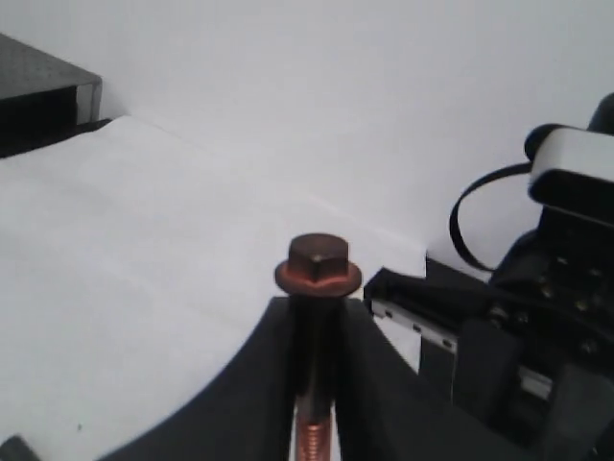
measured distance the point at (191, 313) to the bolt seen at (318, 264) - 44.7 centimetres
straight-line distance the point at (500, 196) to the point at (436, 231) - 10.7 centimetres
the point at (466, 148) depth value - 68.1 centimetres
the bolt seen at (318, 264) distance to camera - 10.1 centimetres
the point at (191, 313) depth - 51.7 centimetres
